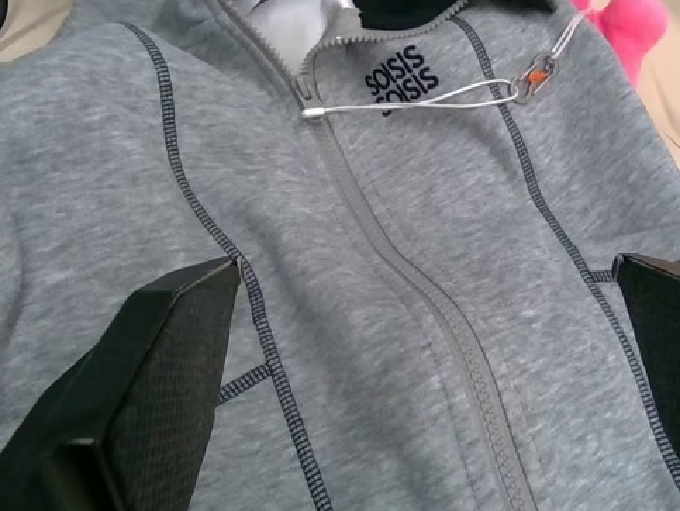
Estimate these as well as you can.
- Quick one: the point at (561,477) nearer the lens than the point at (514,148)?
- Yes
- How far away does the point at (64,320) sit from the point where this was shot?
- 18.4cm
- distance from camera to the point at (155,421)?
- 6.8cm
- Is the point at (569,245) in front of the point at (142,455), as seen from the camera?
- No
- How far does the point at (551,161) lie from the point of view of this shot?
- 28.2cm
